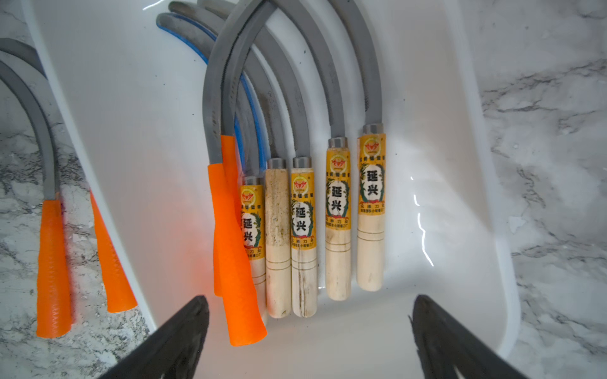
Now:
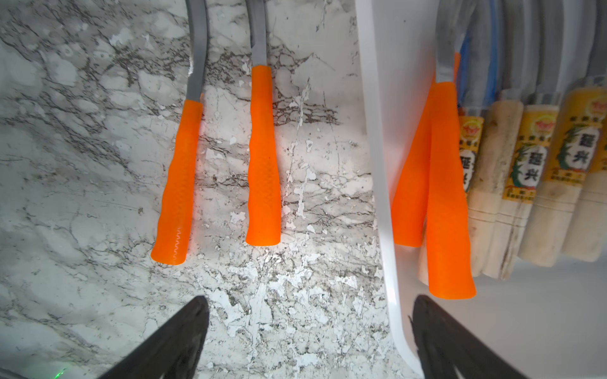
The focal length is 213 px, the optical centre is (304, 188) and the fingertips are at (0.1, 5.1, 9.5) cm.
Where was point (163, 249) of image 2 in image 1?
[43, 325]
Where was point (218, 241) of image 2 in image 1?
[97, 309]
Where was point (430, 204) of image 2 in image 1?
[219, 263]
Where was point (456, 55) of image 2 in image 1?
[228, 138]
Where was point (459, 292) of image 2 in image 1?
[251, 337]
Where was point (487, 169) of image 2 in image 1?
[267, 225]
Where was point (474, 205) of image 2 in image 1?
[266, 256]
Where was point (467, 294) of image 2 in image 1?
[258, 338]
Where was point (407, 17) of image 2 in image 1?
[194, 111]
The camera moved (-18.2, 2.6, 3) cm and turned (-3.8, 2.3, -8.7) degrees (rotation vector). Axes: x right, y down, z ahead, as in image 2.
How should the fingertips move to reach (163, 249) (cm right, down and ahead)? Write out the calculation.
Same point in image 1: (43, 325)
Lens distortion: small
With the camera's turn undone = (43, 325) rotated by (3.8, -2.3, 8.7) degrees = (13, 271)
Disparity in x = 13 - 163 = -150 px
Pixels from centre = 13 - 304 = -291 px
Depth = (focal length * move right - pixels from centre * move ahead) / disparity = (213 * (-18.2) - (-291) * 3) / (-150) = (-3876.6 - (-873)) / (-150) = -3003.6 / (-150) = 20.0 cm
Right of the camera ≈ -13.3 cm
Down from the camera ≈ 5.4 cm
From the fingertips = (right, down, depth) - fingertips = (-13.3, 5.4, 20.0) - (0.1, 5.1, 9.5) = (-13.4, 0.3, 10.5) cm
Would the fingertips close on that exact spot? no
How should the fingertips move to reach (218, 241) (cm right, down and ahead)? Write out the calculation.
Same point in image 1: (97, 309)
Lens distortion: small
With the camera's turn undone = (97, 309) rotated by (3.8, -2.3, 8.7) degrees = (71, 262)
Disparity in x = 71 - 218 = -147 px
Pixels from centre = 71 - 304 = -233 px
Depth = (focal length * move right - pixels from centre * move ahead) / disparity = (213 * (-18.2) - (-233) * 3) / (-147) = (-3876.6 - (-699)) / (-147) = -3177.6 / (-147) = 21.6 cm
Right of the camera ≈ -8.7 cm
Down from the camera ≈ 5.1 cm
From the fingertips = (right, down, depth) - fingertips = (-8.7, 5.1, 21.6) - (0.1, 5.1, 9.5) = (-8.8, 0.0, 12.1) cm
Would the fingertips close on that exact spot? no
